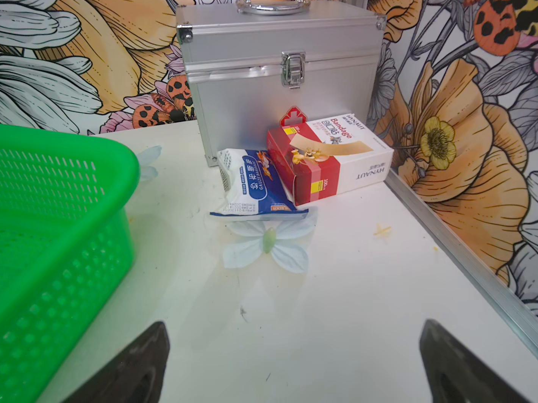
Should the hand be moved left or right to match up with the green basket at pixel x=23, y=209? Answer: I'd say left.
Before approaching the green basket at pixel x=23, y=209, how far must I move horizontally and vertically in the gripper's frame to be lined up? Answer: Move the gripper 11.5in left and 2.2in down.
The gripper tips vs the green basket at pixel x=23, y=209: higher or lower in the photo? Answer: In the photo, the gripper tips appear lower than the green basket at pixel x=23, y=209.
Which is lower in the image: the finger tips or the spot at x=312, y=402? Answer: In the image, the spot at x=312, y=402 appears lower than the finger tips.
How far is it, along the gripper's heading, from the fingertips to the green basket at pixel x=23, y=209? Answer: The green basket at pixel x=23, y=209: 6.7in.
